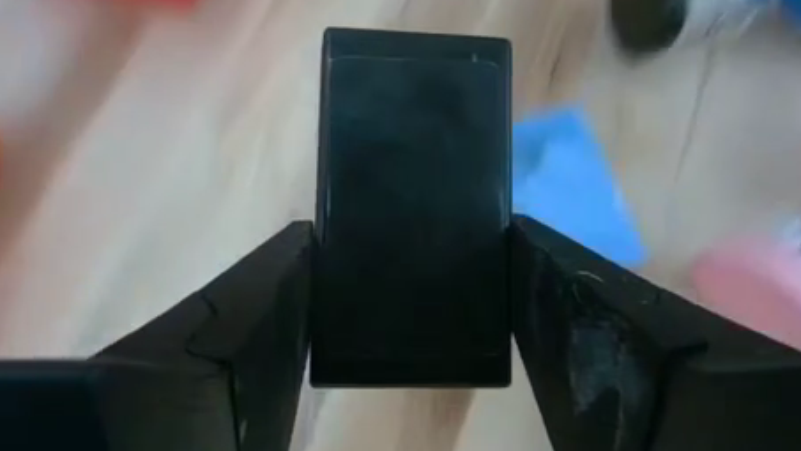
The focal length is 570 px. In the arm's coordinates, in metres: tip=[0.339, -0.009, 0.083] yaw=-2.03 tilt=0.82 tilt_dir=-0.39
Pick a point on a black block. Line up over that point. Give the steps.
Black block: at (414, 204)
Where the gripper would land: (413, 245)
Offset right in the picture ~ 0.000 m
Offset up in the picture ~ 0.004 m
Picture right, in the arm's axes = (cos(yaw), sin(yaw)) = (cos(-2.03), sin(-2.03)) = (-0.443, -0.896)
Picture up, in the arm's axes = (-sin(yaw), cos(yaw)) = (0.896, -0.443)
Move = offset right * picture right + offset up * picture up = 0.000 * (-0.443, -0.896) + 0.004 * (0.896, -0.443) = (0.004, -0.002) m
Target = tip + move = (0.339, -0.009) + (0.004, -0.002) = (0.343, -0.011) m
Length of the move = sqrt(0.004**2 + (-0.002)**2) = 0.004 m
Lined up before the move (within 0.02 m)? 0.004 < 0.02, so yes
